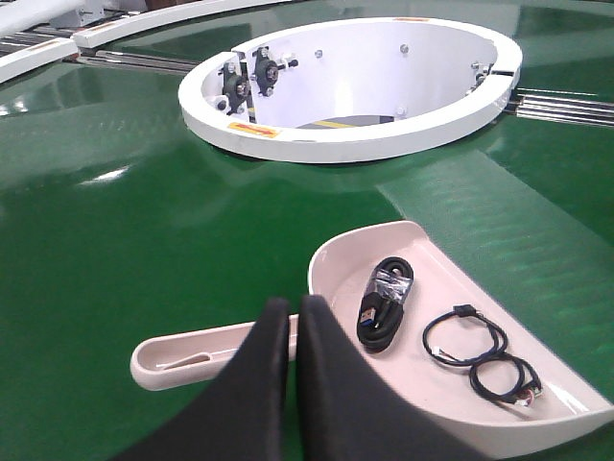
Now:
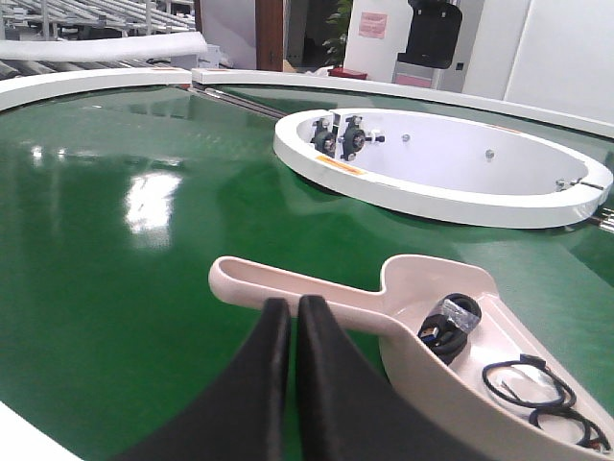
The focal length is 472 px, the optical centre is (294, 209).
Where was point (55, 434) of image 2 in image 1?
out of view
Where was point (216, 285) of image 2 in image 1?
[140, 382]
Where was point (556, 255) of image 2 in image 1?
[478, 167]
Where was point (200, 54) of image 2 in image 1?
[80, 7]
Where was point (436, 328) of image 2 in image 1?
[373, 309]
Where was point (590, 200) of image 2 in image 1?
[501, 94]
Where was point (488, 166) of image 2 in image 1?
[406, 62]
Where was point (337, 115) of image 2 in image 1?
[241, 53]
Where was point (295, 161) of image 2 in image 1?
[208, 133]
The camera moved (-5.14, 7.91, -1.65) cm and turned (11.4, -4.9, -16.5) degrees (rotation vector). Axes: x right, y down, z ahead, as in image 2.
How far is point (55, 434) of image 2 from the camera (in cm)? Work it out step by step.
Same point in image 1: out of view, so can't triangulate
Depth by eye ≈ 27.2 cm
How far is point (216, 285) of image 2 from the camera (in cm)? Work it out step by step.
Same point in image 1: (140, 382)
Lens distortion: small
With the camera's turn undone = (140, 382) rotated by (-11.4, 4.9, 16.5) degrees = (113, 439)
Parallax in y = 439 - 285 = 154 px
Pixels from centre = 439 - 209 = 230 px
Depth = (focal length * move down - pixels from centre * move ahead) / parallax = (472 * 7.91 - 230 * (-1.65)) / 154 = (3733.52 - (-379.5)) / 154 = 4113.02 / 154 = 26.7 cm
